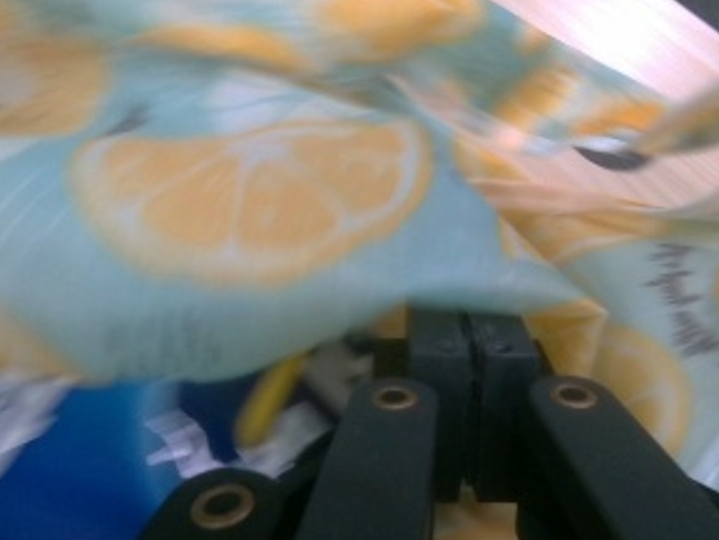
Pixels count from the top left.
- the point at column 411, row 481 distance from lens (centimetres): 6
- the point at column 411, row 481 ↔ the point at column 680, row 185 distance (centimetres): 23
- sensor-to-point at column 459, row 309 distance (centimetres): 10
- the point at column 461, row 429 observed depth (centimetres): 8
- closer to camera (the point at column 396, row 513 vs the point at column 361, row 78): point at column 396, row 513
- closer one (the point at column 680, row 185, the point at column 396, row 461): point at column 396, row 461
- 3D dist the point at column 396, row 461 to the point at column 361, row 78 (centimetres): 17
